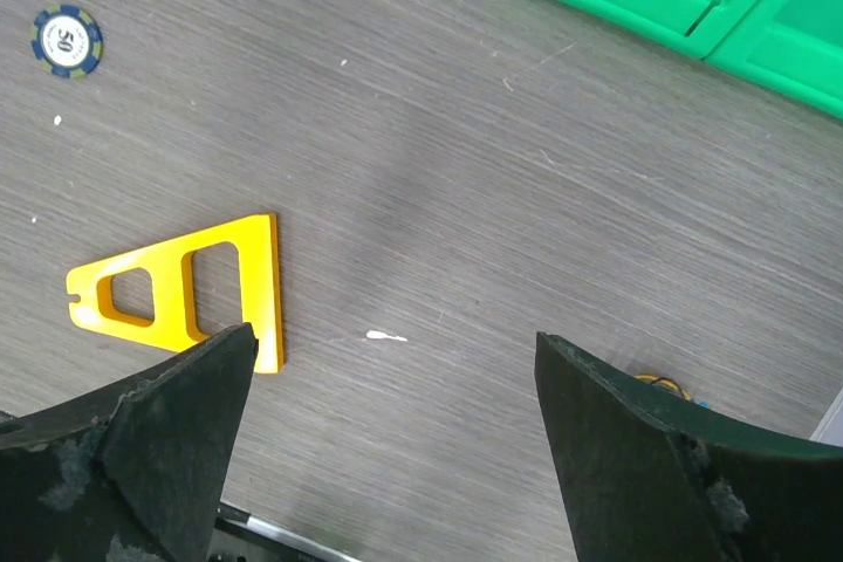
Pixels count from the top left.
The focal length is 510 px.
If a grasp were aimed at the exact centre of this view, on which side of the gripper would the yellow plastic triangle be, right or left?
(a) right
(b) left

(b)

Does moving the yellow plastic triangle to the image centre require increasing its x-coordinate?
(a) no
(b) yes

(b)

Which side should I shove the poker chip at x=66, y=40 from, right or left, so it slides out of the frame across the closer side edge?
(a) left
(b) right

(b)

